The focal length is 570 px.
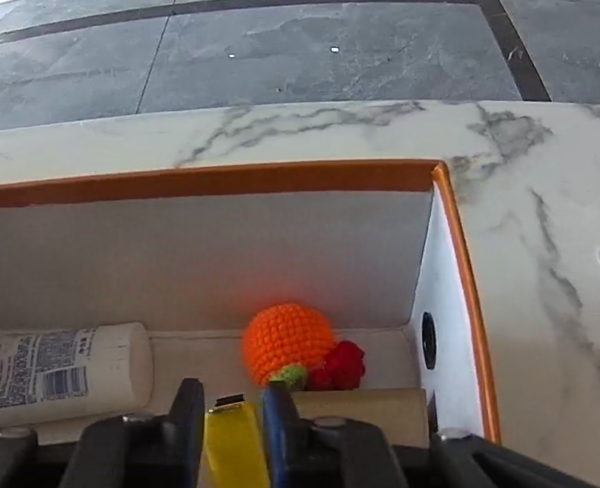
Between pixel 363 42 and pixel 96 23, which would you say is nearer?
pixel 363 42

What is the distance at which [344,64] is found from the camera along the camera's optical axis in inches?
43.25

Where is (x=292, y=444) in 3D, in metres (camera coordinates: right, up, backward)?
(-0.001, -0.034, -0.093)

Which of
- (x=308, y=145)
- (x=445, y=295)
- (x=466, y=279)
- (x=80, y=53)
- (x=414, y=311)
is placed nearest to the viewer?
(x=466, y=279)

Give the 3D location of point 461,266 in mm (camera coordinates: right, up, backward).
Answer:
(49, -7, -167)

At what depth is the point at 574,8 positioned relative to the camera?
4.005 ft

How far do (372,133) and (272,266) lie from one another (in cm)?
17.2

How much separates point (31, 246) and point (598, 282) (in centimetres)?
29.3

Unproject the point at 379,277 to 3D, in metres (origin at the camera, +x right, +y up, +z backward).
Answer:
(0.034, -0.014, -0.241)

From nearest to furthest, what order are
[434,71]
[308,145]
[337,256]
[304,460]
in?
1. [304,460]
2. [337,256]
3. [308,145]
4. [434,71]

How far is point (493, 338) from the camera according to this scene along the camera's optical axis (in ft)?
0.913

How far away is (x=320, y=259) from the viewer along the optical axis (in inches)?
9.05

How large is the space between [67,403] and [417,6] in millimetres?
1221

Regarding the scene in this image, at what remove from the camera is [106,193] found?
0.653ft

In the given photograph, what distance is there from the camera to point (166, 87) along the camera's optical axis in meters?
1.096

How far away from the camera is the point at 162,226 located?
0.696 feet

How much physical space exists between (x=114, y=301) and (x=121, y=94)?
95.0cm

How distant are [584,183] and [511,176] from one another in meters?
0.052

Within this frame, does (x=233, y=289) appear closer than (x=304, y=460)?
No

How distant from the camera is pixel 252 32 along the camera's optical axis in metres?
1.193

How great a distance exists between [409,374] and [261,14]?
3.739ft

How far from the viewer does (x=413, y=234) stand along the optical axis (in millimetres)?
216

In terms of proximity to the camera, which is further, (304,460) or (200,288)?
(200,288)
